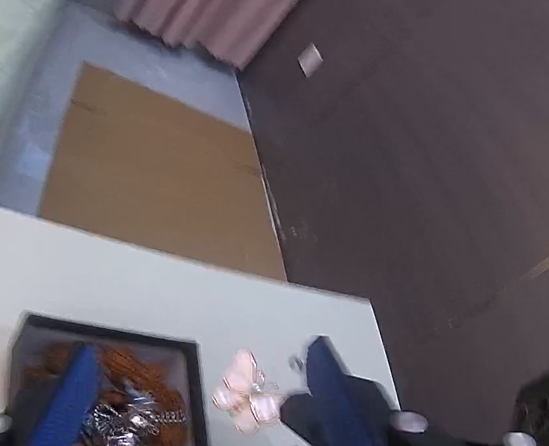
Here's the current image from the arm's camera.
Query: Distance from the surface at 311,48 to the surface at 143,130? Answer in a sentence.
Result: The distance is about 0.685 meters.
Query: What depth would a depth sensor at the camera report for the surface at 311,48? Tell me briefly.
Result: Around 1.385 meters.
Query: Please compute the straight-line distance between the surface at 304,418 and the surface at 443,158. Tell me briefly.
Result: ~0.845 meters
Query: i need the depth for the surface at 443,158
Tell me briefly.
Result: Close to 0.871 meters.
Query: What's the distance between the surface at 493,151 and the surface at 214,111? Tell me briefly.
Result: About 1.021 meters, straight-line.
